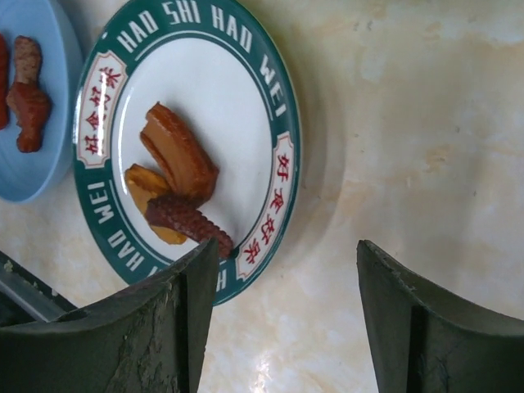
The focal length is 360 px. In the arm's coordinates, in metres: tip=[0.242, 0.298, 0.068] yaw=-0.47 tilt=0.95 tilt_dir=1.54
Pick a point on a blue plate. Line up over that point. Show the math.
Blue plate: pixel (18, 173)
Going straight down, the gripper lands at: (337, 233)
Gap right in the picture ≈ -0.334 m
Gap up in the picture ≈ 0.035 m
Picture right, in the arm's axes = (cos(yaw), sin(yaw)) = (cos(-0.47), sin(-0.47)) = (0.892, -0.453)
Picture up, in the arm's axes = (-sin(yaw), cos(yaw)) = (0.453, 0.892)
Move = gap right × picture right + gap up × picture up = -0.334 × (0.892, -0.453) + 0.035 × (0.453, 0.892) = (-0.282, 0.183) m
Target = tip + move = (0.242, 0.298) + (-0.282, 0.183) = (-0.040, 0.481) m
Distance to move = √((-0.282)² + 0.183²) = 0.336 m
Lined up already (within 0.02 m)? 0.336 ≥ 0.02, so no
